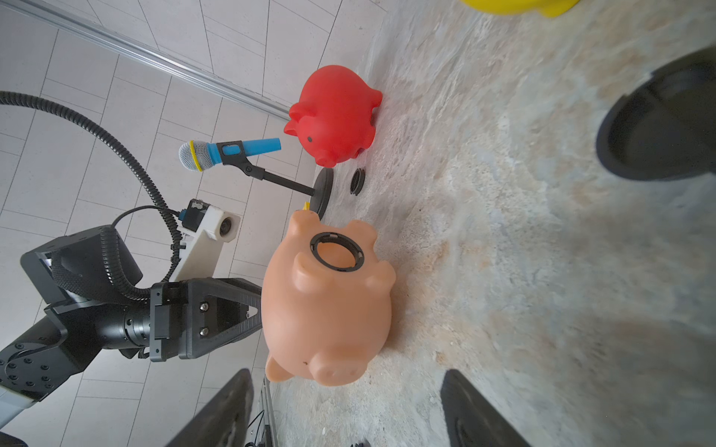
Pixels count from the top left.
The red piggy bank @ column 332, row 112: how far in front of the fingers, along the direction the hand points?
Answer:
The red piggy bank @ column 332, row 112 is 28.8 cm ahead.
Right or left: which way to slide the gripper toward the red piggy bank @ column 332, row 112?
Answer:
I'm going with left.
